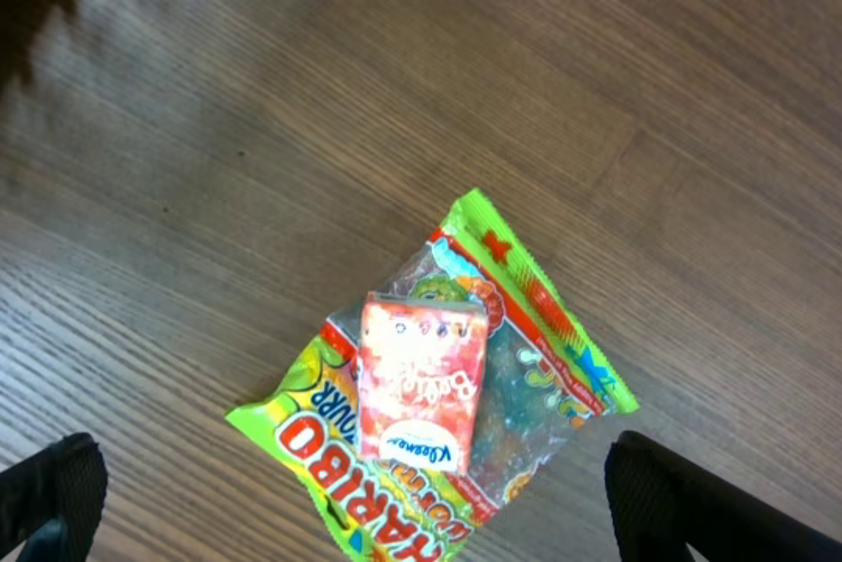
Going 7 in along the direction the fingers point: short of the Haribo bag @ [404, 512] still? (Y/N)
N
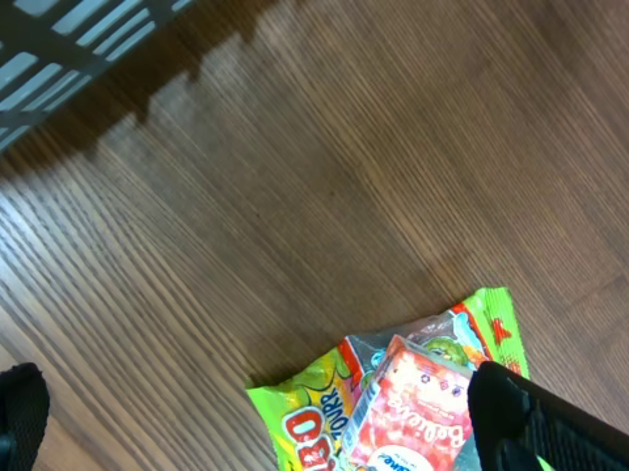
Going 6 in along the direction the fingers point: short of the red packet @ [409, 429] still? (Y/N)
N
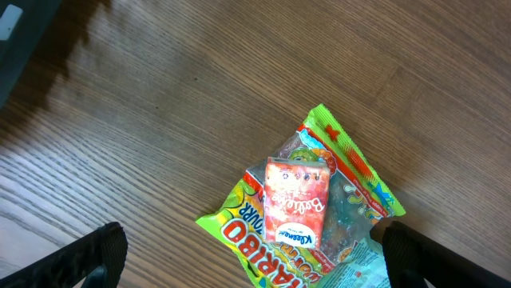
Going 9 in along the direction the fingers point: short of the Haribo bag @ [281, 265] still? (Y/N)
N
